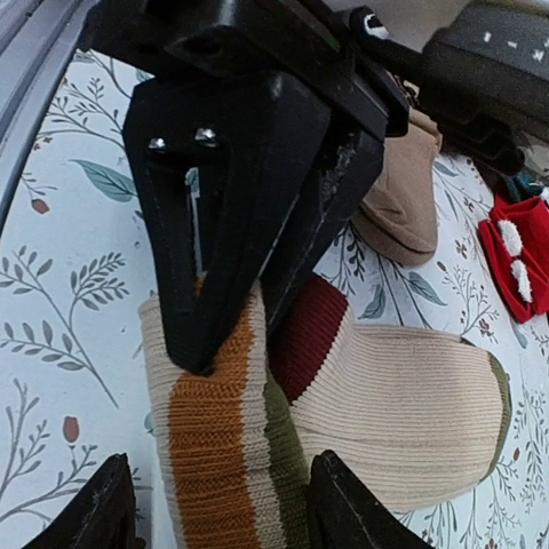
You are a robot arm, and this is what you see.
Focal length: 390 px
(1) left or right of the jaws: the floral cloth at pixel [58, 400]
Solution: Left
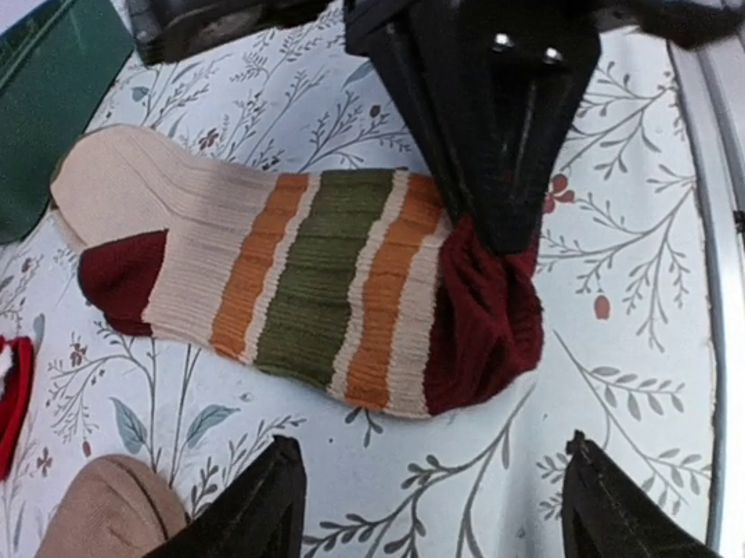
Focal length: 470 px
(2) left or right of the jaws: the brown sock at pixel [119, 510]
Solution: Left
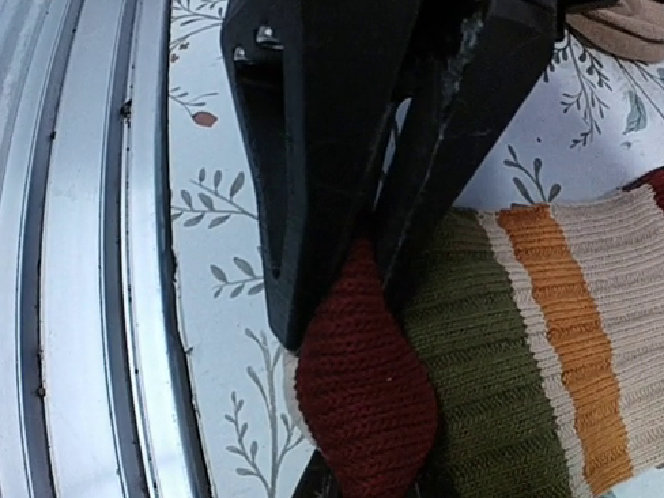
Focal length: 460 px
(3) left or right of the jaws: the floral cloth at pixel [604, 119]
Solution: Right
